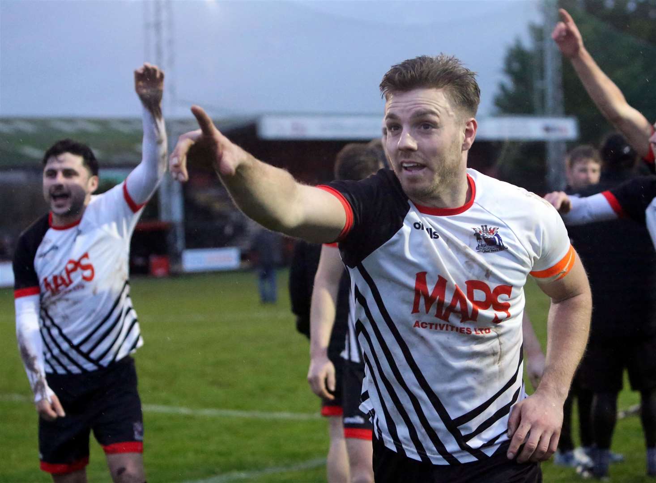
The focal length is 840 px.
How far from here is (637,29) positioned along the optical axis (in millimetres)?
38188

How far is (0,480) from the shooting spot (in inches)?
263

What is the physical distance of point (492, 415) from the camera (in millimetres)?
2910

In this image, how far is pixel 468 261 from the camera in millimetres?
2770

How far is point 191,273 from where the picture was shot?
27016 millimetres

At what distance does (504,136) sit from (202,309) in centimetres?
1537

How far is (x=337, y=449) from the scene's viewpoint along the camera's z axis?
4973mm

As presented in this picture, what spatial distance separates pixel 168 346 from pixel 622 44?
60.4 ft

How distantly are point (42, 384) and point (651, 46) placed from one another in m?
33.5

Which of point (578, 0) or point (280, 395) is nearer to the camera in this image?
point (280, 395)

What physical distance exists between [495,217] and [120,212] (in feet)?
8.84

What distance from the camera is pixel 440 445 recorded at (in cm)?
289

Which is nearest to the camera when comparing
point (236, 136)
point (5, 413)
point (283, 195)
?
point (283, 195)

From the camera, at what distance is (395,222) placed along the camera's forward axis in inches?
105

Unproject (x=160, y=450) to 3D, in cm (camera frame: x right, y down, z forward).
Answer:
(-147, 183, 738)

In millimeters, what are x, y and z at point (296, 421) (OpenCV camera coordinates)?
(-315, 1799, 8391)

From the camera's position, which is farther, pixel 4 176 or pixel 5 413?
pixel 4 176

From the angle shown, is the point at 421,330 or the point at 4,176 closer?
the point at 421,330

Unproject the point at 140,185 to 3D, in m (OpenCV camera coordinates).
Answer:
(-1.06, -0.32, 4.75)

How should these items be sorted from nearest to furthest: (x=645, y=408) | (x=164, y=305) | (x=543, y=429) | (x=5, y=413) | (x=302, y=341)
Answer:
(x=543, y=429)
(x=645, y=408)
(x=5, y=413)
(x=302, y=341)
(x=164, y=305)

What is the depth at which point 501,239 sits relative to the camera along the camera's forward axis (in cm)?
282

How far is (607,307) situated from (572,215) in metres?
1.81

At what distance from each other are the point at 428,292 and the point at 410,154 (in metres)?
0.46
